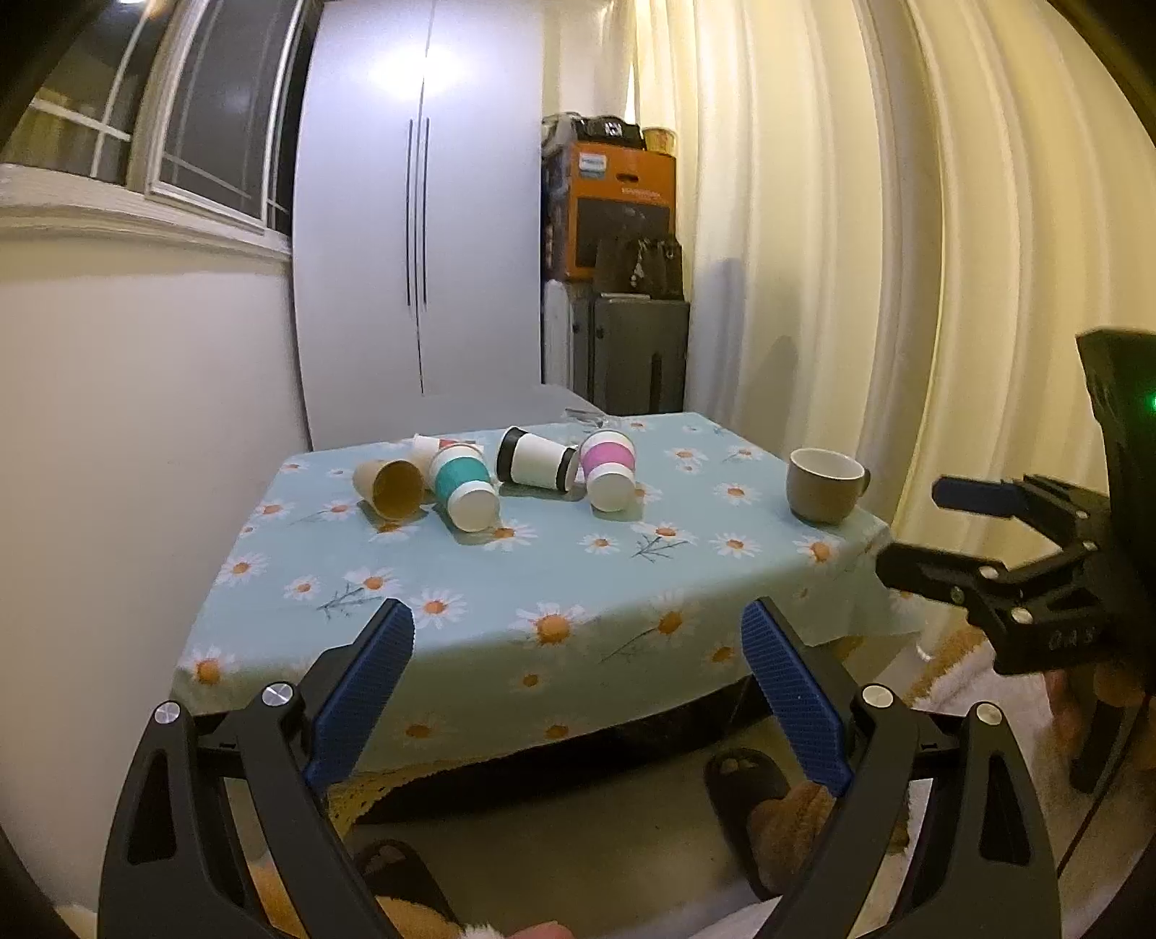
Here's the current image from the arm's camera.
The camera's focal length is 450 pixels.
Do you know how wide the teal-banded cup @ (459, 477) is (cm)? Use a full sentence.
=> The physical width of the teal-banded cup @ (459, 477) comes out to 6.3 cm.
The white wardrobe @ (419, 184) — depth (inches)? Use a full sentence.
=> In camera coordinates, the white wardrobe @ (419, 184) has a depth of 53.3 in.
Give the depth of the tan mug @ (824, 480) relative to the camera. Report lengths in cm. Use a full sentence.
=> The camera is separated from the tan mug @ (824, 480) by 45.5 cm.
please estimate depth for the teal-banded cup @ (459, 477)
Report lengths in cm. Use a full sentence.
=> From the lens, the teal-banded cup @ (459, 477) is about 46.4 cm away.
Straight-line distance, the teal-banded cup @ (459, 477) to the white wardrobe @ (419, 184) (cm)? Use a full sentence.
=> The direct distance between the teal-banded cup @ (459, 477) and the white wardrobe @ (419, 184) works out to 152.6 cm.
